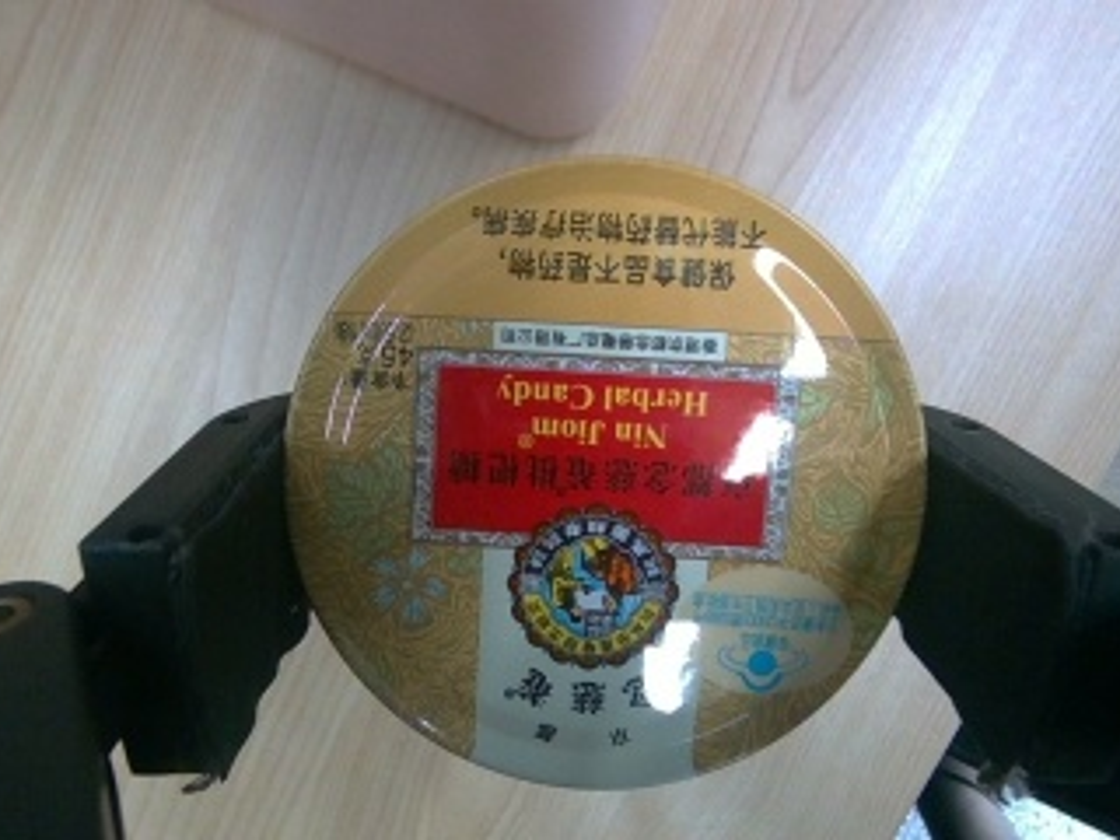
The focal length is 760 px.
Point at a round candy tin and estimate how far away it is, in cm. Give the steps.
Pixel: (607, 435)
Edge pixels: (288, 472), (922, 472)
Span in the image = 922 - 288 = 634 px
Physical span ≈ 6.9 cm
Depth = focal length * physical span / span in the image = 760 * 6.9 / 634 = 8.3 cm
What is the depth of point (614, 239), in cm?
7.9
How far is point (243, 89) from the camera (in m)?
0.228
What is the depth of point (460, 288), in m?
0.080
